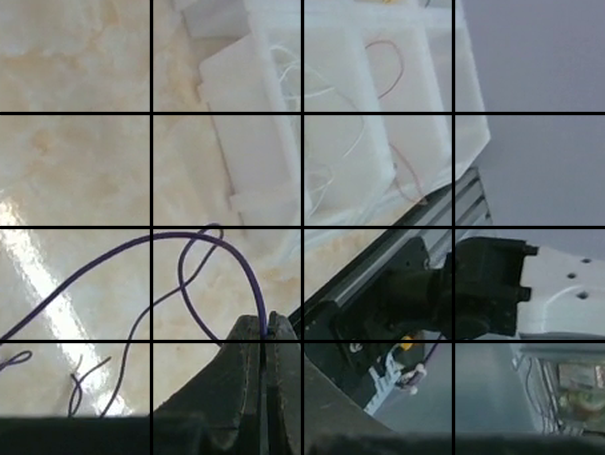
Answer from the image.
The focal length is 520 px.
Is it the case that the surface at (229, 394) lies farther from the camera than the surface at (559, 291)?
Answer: No
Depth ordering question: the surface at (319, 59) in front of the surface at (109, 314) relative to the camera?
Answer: No
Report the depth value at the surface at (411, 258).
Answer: Around 0.614 metres
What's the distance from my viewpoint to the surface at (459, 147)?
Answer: Around 0.642 metres
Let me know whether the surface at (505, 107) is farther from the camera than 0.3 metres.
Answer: Yes
